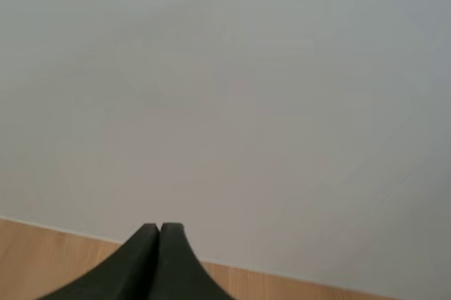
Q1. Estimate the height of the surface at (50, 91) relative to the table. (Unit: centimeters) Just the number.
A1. 18.8

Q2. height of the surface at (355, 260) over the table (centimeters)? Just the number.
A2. 5.3

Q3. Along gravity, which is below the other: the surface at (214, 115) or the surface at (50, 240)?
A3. surface at (50, 240)

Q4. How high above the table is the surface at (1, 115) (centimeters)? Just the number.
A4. 14.8

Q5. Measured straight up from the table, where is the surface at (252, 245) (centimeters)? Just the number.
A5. 4.4

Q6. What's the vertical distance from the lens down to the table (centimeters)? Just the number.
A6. 35.6

